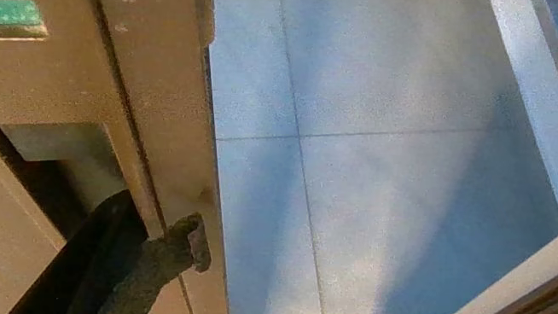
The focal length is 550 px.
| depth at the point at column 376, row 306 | 4.0 feet |
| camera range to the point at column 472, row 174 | 4.6 feet |
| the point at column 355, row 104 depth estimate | 4.9 feet |
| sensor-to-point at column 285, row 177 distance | 4.5 feet |
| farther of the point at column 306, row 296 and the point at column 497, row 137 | the point at column 497, row 137 |
